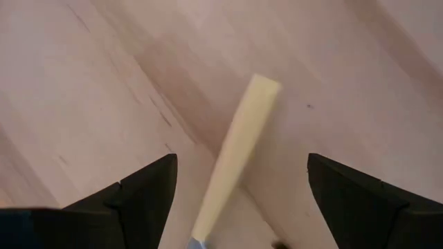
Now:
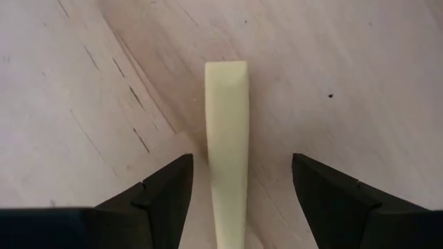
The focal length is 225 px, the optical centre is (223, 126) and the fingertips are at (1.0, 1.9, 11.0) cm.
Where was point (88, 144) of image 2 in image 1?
[134, 159]
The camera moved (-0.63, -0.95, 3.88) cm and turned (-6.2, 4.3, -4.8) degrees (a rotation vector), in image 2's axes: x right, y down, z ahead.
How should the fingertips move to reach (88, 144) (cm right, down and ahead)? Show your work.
In image 1: (134, 159)
Lens distortion: small
Corrected for the turn = (134, 159) rotated by (6.2, -4.3, 4.8) degrees = (113, 127)
Parallax in x = 113 - 88 = 25 px
Pixels from centre = 113 - 223 = -110 px
Depth = (focal length * move right - pixels from centre * move ahead) / parallax = (225 * (-0.63) - (-110) * 3.88) / 25 = (-141.75 - (-426.8)) / 25 = 285.05 / 25 = 11.4 cm
Right of the camera = (x - centre x) * depth / focal length = (88 - 223) * 11.4 / 225 = -6.8 cm
Down from the camera = (y - centre y) * depth / focal length = (144 - 126) * 11.4 / 225 = 0.9 cm
From the fingertips = (right, down, depth) - fingertips = (-6.8, 0.9, 11.4) - (1.0, 1.9, 11.0) = (-7.8, -1.0, 0.4) cm
Between the fingers? no
